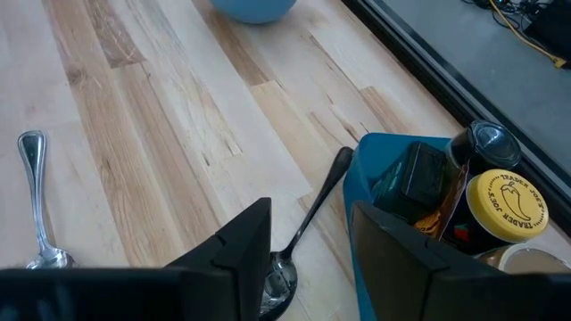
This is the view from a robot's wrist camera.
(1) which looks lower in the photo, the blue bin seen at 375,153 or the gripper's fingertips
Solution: The gripper's fingertips are lower in the photo.
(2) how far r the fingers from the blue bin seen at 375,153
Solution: Estimated at 18.0 centimetres.
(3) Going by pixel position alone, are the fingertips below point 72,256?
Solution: No.
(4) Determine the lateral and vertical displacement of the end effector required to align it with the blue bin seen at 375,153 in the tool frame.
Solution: It's 7.3 centimetres to the right and 3.2 centimetres down.
